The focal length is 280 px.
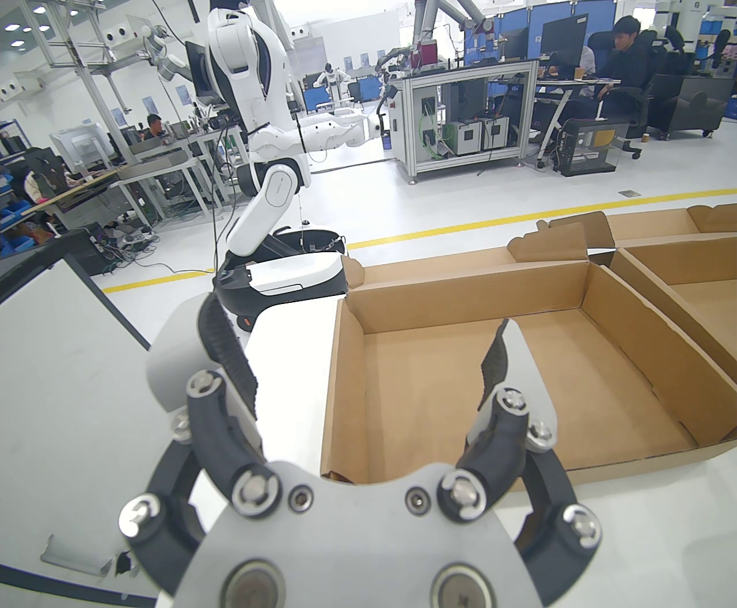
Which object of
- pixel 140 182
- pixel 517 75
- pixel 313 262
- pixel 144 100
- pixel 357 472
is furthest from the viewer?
pixel 144 100

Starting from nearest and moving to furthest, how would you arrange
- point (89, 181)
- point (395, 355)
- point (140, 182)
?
1. point (395, 355)
2. point (89, 181)
3. point (140, 182)

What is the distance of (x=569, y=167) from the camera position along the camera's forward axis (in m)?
2.434

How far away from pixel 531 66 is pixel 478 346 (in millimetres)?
3344

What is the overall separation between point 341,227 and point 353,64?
3741 millimetres

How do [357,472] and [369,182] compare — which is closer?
[357,472]

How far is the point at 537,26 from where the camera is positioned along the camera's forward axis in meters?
2.387

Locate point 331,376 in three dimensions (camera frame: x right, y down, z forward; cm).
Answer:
(-2.6, 6.3, 25.2)

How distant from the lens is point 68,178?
9.314ft

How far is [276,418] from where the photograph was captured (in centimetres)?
32.1

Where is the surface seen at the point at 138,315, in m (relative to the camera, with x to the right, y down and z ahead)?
(-1.605, 0.058, 1.932)

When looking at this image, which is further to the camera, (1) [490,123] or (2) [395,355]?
(1) [490,123]

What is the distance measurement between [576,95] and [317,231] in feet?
9.486

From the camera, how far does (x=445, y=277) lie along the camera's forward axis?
35.8 cm

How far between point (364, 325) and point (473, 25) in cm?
375.0

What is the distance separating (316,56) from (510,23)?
10.184 feet

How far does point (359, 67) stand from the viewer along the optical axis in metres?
4.314

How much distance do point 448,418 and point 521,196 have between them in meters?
2.637

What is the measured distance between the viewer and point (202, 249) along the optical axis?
259.0 centimetres

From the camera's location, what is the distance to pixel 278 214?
128.7 centimetres

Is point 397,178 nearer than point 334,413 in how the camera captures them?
No

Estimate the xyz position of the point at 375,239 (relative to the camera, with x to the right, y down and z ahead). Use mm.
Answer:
(126, -536, 2170)

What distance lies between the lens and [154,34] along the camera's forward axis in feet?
8.617
